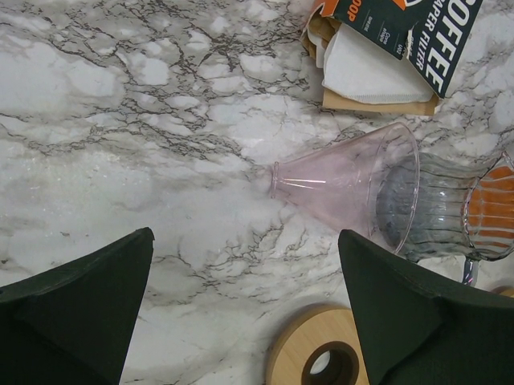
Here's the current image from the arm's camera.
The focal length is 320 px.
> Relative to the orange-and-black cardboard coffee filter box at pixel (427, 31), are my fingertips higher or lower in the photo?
Lower
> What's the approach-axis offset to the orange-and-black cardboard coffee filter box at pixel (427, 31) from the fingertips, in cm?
~20.2 centimeters
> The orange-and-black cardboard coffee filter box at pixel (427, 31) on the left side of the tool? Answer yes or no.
No
